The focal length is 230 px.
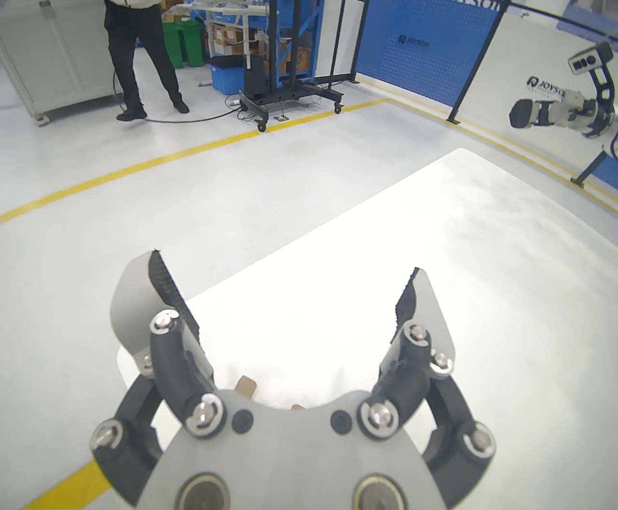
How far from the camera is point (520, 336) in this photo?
12.85 inches

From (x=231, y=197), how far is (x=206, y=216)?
0.211 m

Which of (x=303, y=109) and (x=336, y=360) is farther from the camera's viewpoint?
(x=303, y=109)

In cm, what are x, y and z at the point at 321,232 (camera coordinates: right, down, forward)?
(4.6, -4.7, 40.8)

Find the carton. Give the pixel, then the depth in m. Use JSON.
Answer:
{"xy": [246, 386], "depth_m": 0.236}

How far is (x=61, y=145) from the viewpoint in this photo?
1658mm

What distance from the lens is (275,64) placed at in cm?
205.1

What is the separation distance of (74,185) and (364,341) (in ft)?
6.274

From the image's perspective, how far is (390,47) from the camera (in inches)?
106.64

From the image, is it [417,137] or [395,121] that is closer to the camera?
[417,137]

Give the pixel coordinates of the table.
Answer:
(438, 288)

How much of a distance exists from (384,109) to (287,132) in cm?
144.0

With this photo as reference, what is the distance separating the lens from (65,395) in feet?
2.318

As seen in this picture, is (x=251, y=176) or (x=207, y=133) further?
(x=207, y=133)

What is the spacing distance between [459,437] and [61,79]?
3187mm

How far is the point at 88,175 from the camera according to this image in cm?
144.4

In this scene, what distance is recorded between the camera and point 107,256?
1.064 meters

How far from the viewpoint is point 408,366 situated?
0.076 meters

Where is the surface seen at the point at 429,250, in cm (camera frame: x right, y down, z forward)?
(24.5, -1.6, 41.5)
